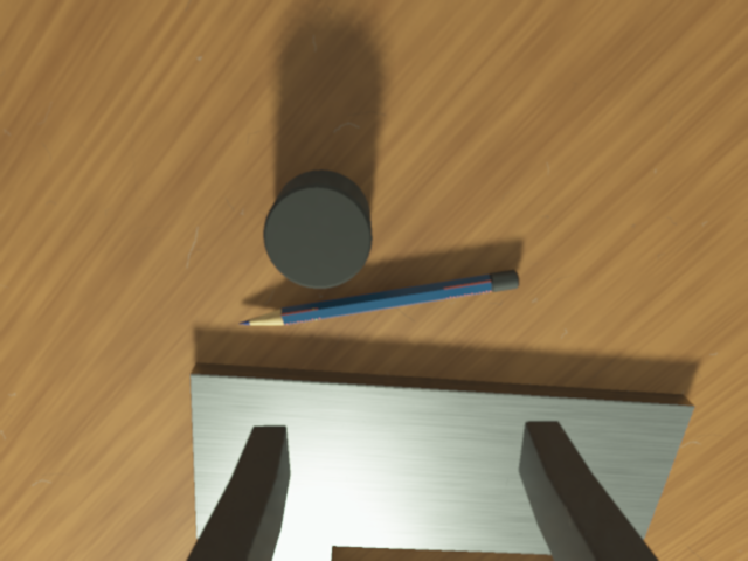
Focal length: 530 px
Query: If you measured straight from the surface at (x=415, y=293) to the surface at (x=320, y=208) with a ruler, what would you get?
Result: 5.5 cm.
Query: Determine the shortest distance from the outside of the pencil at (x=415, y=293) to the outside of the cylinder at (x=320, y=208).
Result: 1.4 cm.
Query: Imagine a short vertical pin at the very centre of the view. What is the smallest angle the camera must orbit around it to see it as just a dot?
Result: 22 degrees.
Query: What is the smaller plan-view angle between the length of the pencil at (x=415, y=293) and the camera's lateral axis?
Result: 9 degrees.
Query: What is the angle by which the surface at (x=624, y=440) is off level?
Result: 0 degrees.
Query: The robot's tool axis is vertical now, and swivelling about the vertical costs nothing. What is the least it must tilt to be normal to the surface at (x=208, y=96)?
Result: 0 degrees.
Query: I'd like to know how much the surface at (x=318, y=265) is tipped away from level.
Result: 0 degrees.
